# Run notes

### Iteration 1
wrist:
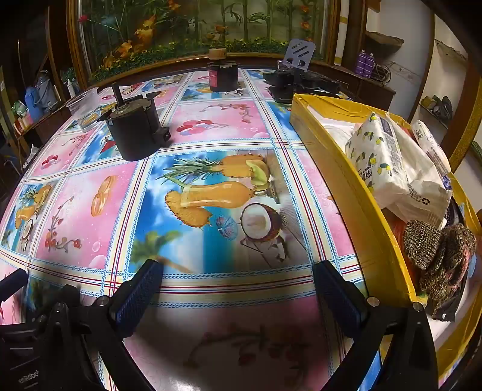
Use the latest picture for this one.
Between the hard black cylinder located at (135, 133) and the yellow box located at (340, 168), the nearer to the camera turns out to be the yellow box.

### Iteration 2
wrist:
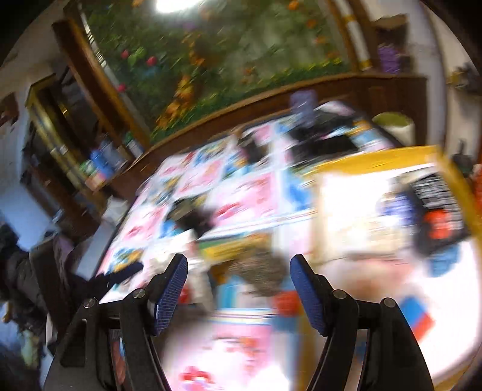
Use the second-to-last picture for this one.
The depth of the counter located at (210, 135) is 20.7 centimetres.
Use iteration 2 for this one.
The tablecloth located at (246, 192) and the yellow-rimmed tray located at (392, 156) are 29.1 centimetres apart.
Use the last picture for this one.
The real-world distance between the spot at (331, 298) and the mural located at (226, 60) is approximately 143.9 centimetres.
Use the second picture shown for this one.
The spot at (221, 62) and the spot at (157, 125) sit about 76.2 centimetres from each other.
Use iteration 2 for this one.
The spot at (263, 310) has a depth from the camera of 20.2 centimetres.
